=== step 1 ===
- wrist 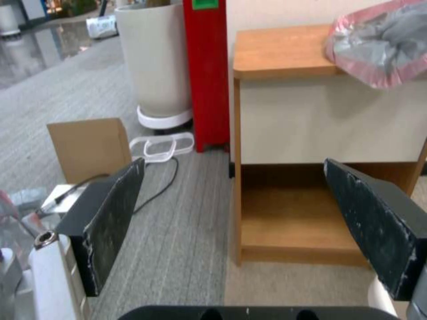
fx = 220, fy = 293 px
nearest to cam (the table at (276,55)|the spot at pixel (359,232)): The spot at pixel (359,232)
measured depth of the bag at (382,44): 14.4 inches
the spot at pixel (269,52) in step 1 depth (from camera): 18.1 inches
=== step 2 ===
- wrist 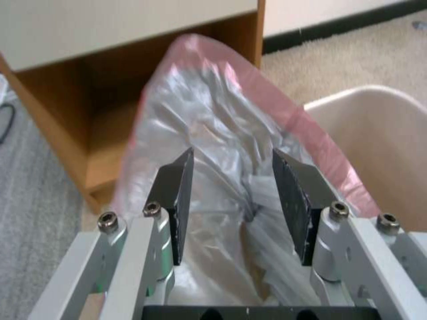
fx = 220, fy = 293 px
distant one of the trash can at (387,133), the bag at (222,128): The trash can
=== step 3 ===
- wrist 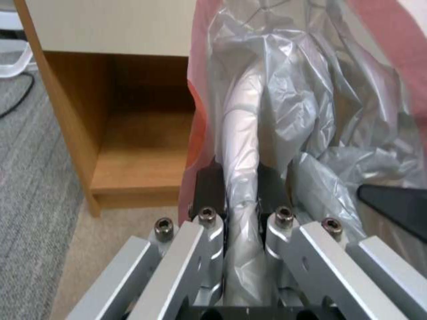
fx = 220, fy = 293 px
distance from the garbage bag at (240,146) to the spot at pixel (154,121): 18.3 inches
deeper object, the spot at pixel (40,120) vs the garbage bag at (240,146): The spot at pixel (40,120)
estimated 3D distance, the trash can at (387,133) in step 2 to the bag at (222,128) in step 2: 7.8 inches
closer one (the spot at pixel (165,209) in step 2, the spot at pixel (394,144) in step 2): The spot at pixel (165,209) in step 2
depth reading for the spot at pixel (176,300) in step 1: 23.1 inches
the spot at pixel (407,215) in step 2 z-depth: 9.6 inches
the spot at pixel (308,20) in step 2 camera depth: 32.0 inches
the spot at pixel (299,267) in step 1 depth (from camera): 24.4 inches
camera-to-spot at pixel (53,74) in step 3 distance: 11.6 inches
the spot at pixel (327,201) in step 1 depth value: 27.2 inches
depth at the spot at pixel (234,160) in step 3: 4.4 inches
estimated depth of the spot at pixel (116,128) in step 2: 21.2 inches
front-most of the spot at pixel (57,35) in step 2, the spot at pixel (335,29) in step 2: The spot at pixel (57,35) in step 2
